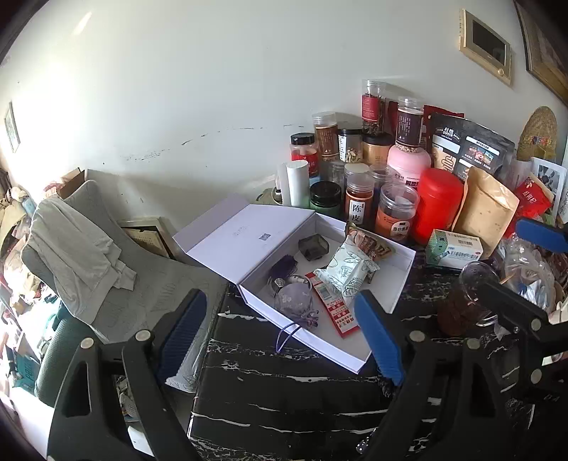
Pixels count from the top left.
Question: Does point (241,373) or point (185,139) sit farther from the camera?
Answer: Point (185,139) is farther.

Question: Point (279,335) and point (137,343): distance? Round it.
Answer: approx 12 in

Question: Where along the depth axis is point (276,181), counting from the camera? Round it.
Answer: The camera is 24 in from point (276,181).

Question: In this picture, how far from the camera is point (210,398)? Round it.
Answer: Depth: 10 in.

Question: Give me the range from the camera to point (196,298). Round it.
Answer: I'd estimate 4 in.

